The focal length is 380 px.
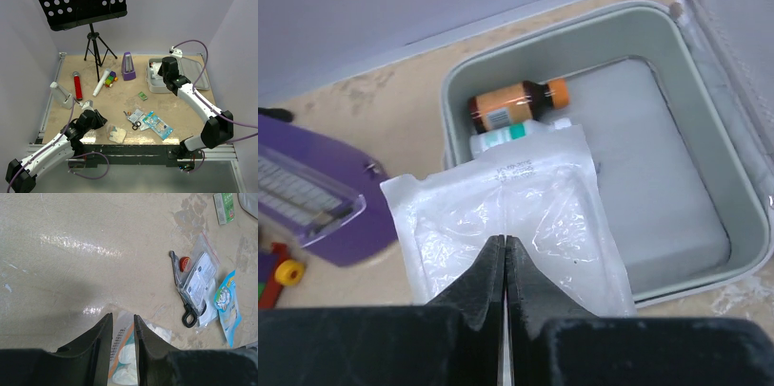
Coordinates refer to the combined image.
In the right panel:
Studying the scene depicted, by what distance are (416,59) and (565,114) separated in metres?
0.208

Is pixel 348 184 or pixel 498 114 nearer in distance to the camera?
pixel 348 184

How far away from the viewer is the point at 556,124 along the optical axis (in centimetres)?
36.4

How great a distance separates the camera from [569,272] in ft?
0.555

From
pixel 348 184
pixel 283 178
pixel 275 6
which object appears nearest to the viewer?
pixel 283 178

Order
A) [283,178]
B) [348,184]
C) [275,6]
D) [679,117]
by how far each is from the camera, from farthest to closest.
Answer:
[275,6] → [679,117] → [348,184] → [283,178]

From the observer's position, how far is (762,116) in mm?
279

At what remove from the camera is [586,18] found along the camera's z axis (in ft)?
1.147

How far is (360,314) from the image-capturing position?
3.3cm

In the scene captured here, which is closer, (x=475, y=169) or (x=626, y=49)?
(x=475, y=169)

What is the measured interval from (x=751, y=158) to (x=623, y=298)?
0.186 meters

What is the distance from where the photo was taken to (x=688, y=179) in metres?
0.362

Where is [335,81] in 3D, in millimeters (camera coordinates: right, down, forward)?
(-237, -147, 487)

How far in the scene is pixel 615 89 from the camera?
40.4 cm

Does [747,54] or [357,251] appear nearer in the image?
[747,54]

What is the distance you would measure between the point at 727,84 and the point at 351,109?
41.2 cm

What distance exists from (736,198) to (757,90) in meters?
0.085

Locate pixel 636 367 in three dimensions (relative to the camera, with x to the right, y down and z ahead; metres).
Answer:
(0.010, 0.014, 0.031)

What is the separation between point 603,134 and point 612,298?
0.828ft

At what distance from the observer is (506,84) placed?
38.5 cm

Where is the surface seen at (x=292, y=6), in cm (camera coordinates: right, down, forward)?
(-24.5, -20.4, 40.4)

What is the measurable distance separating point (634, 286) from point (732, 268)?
0.088m

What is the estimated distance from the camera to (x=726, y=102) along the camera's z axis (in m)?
0.299
